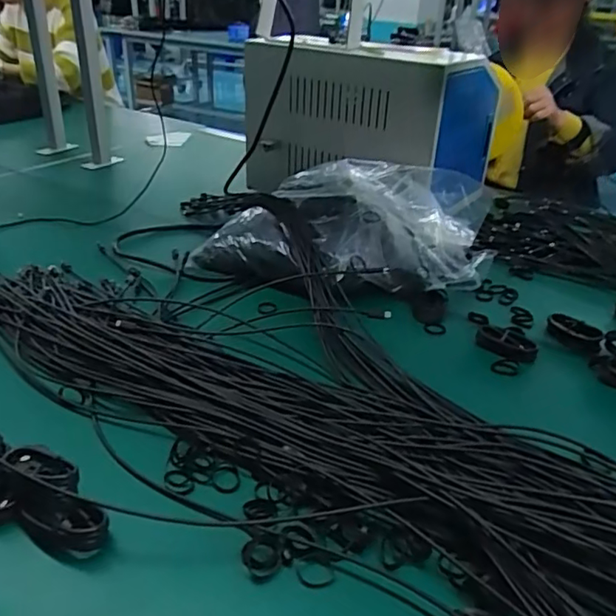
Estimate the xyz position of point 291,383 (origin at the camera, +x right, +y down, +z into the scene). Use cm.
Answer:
(-1.8, 8.0, 59.9)

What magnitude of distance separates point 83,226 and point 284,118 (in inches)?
15.63

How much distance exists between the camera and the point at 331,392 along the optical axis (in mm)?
587

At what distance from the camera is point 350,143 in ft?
3.203

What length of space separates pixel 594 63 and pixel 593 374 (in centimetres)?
94.0

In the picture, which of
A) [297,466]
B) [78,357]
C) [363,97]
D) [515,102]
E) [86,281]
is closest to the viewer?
[297,466]

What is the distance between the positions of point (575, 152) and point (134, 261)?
94.0cm

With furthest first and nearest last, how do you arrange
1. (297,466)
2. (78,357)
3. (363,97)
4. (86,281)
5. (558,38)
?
(558,38), (363,97), (86,281), (78,357), (297,466)

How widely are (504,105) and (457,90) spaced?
9.99 inches

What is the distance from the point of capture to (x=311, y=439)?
20.60 inches

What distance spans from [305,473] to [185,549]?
0.115 metres

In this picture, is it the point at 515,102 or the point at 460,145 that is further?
the point at 515,102

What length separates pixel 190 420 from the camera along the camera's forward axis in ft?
1.777

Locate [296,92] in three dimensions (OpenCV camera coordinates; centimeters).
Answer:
(-2.0, -36.9, 97.0)

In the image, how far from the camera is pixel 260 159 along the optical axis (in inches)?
42.11

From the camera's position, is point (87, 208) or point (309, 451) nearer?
point (309, 451)

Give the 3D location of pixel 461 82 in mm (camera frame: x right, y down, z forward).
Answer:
(248, -365, 916)

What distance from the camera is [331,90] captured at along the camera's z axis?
0.960 meters

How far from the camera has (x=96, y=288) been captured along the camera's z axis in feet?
2.523

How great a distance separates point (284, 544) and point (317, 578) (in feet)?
0.118

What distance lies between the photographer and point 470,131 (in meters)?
1.002

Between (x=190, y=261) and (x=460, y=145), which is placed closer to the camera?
(x=190, y=261)

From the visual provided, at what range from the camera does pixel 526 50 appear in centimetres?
140.0
